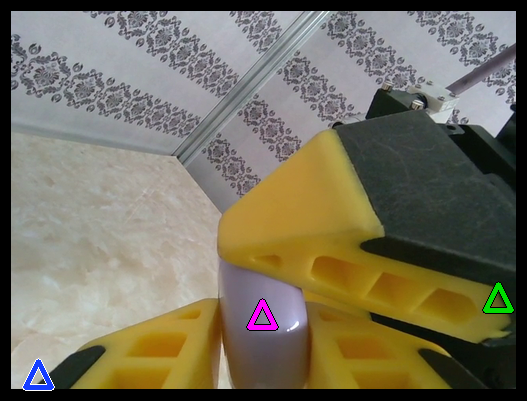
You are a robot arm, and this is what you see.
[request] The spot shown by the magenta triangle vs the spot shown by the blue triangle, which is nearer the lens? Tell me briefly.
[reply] I'd say the spot shown by the magenta triangle.
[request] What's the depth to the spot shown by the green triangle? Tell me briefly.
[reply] Around 2.2 inches.
